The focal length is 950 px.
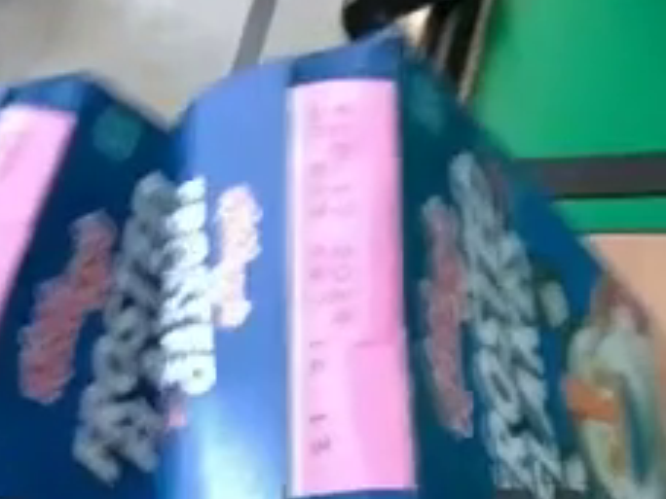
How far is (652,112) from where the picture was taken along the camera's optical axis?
41.7cm

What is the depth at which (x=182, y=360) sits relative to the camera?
120mm

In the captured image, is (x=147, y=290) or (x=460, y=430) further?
(x=147, y=290)

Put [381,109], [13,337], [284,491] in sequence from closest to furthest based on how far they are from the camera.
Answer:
[284,491], [381,109], [13,337]

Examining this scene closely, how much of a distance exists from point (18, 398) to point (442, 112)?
0.082 meters

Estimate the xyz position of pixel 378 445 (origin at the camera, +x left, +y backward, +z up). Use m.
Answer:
(-0.005, -0.103, -0.022)

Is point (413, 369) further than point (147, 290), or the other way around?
point (147, 290)

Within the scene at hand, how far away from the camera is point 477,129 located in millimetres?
143

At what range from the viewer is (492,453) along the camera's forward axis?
0.390 ft

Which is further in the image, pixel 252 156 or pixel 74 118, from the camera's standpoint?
pixel 74 118

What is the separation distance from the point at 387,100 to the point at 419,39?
0.387m

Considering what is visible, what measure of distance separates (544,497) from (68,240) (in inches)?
3.50

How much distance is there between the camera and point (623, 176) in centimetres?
19.9

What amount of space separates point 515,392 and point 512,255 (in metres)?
0.023

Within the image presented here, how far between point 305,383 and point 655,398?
0.103m

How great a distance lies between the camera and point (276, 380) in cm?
10.8

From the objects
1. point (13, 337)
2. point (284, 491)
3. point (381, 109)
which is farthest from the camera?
point (13, 337)

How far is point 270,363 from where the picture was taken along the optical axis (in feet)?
0.360

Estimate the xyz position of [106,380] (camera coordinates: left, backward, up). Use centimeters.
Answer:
(3.9, -17.0, -2.3)

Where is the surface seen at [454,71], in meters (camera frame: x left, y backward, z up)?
(-0.062, -0.486, 0.089)

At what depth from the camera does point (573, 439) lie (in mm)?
141

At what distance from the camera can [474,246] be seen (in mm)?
131

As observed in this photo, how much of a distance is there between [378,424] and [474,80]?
0.404 m
